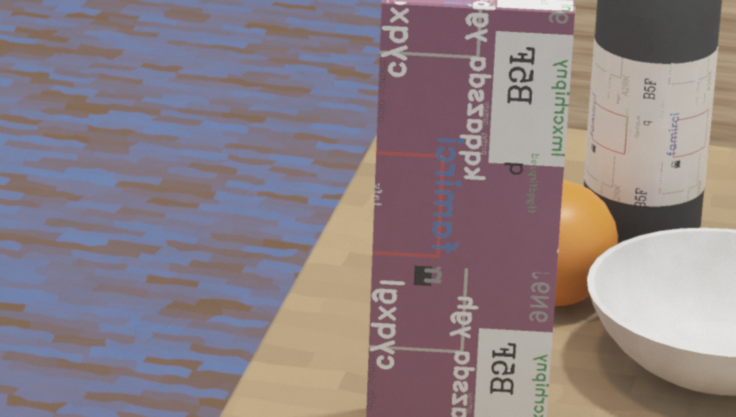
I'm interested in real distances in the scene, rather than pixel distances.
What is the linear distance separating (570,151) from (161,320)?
173.9 centimetres

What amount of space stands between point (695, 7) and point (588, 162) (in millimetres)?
102

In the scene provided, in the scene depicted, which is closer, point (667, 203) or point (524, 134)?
point (524, 134)

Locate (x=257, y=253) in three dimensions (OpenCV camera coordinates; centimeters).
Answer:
(-13.4, 5.4, 337.0)

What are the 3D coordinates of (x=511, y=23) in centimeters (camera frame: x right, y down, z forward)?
(5.6, -7.3, 108.8)

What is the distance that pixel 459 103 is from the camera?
43.47 inches

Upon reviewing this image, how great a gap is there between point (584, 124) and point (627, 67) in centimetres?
38.2

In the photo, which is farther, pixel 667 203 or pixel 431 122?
pixel 667 203

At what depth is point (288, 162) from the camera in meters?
3.612

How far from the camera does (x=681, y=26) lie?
131.8 centimetres

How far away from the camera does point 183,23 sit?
158.75 inches

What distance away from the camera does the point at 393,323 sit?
1.148 meters

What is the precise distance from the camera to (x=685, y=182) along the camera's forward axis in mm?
1357

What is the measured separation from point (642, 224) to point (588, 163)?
1.60 inches

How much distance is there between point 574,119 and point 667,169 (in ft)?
1.197

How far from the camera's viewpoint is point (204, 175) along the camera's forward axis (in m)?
3.567

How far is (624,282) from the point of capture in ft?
4.320

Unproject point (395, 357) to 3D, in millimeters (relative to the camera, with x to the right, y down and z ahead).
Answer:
(11, 62, 1155)

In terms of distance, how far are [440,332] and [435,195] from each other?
6.2 centimetres

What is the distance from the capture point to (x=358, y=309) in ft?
4.381
